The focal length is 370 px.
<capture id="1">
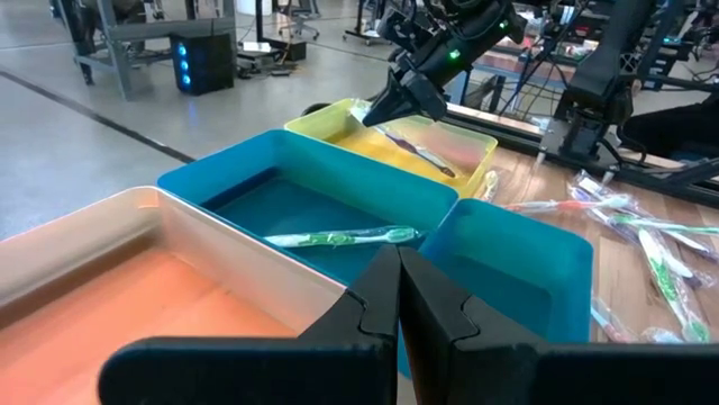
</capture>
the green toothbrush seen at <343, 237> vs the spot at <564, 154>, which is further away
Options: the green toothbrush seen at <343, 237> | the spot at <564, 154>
the spot at <564, 154>
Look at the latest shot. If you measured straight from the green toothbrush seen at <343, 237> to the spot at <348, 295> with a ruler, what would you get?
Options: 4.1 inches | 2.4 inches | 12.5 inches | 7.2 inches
12.5 inches
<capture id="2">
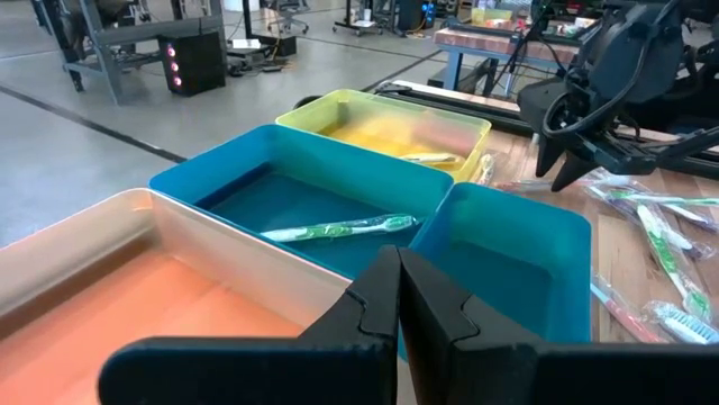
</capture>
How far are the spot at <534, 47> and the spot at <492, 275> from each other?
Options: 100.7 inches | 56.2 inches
56.2 inches
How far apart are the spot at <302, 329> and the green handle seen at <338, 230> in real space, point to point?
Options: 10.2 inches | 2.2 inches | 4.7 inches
4.7 inches
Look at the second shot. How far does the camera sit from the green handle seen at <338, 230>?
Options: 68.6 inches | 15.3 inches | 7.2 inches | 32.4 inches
15.3 inches
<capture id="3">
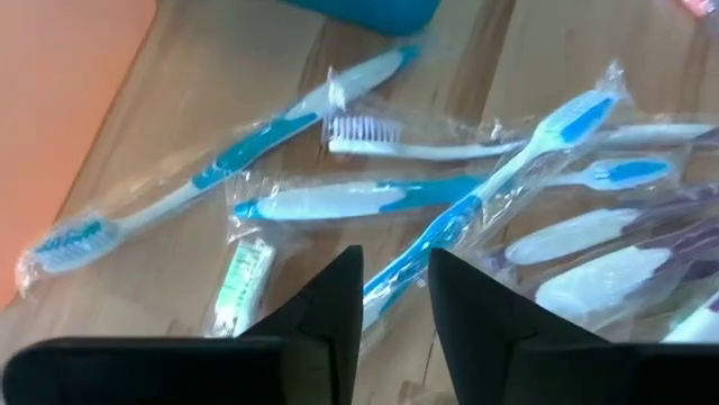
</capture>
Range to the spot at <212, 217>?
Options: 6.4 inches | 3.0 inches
6.4 inches
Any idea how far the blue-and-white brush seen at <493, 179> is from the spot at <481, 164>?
0.4 inches
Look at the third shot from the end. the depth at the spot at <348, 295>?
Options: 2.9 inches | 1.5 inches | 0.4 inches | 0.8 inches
2.9 inches
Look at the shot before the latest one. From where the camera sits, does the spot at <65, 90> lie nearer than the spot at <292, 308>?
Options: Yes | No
No
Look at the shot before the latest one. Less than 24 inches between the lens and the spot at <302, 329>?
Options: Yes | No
Yes
